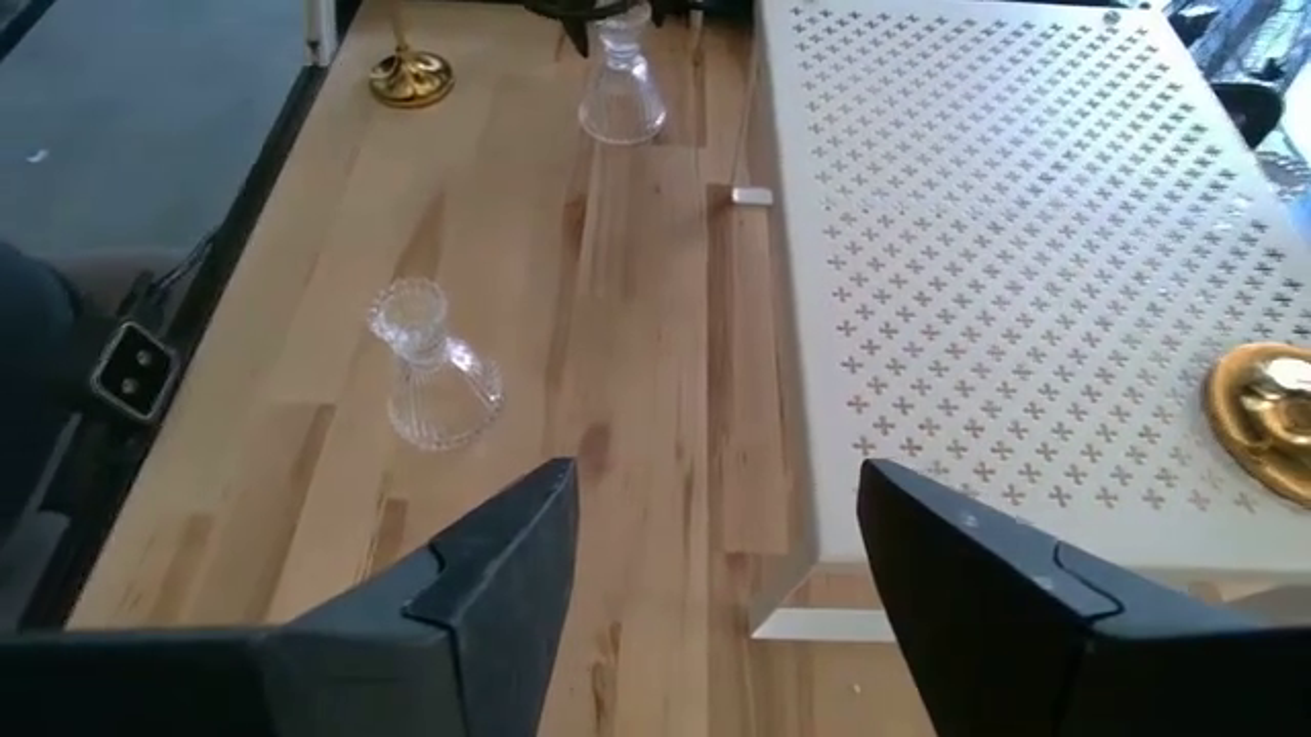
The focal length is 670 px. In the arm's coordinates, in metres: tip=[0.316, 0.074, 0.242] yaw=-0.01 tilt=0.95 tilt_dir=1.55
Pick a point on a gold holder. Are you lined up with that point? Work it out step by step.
Gold holder: at (1258, 381)
Spot straight below the gripper: (684, 696)
Offset right in the picture ≈ 0.207 m
Offset up in the picture ≈ 0.083 m
Picture right, in the arm's axes = (cos(yaw), sin(yaw)) = (cos(-0.01), sin(-0.01)) = (1.000, -0.010)
Picture up, in the arm's axes = (-sin(yaw), cos(yaw)) = (0.010, 1.000)
Move = offset right × picture right + offset up × picture up = 0.207 × (1.000, -0.010) + 0.083 × (0.010, 1.000) = (0.208, 0.081) m
New position = tip + move = (0.316, 0.074) + (0.208, 0.081) = (0.524, 0.155) m
Distance to move = √(0.208² + 0.081²) = 0.223 m
Lined up (within 0.02 m)? 0.223 ≥ 0.02, so no
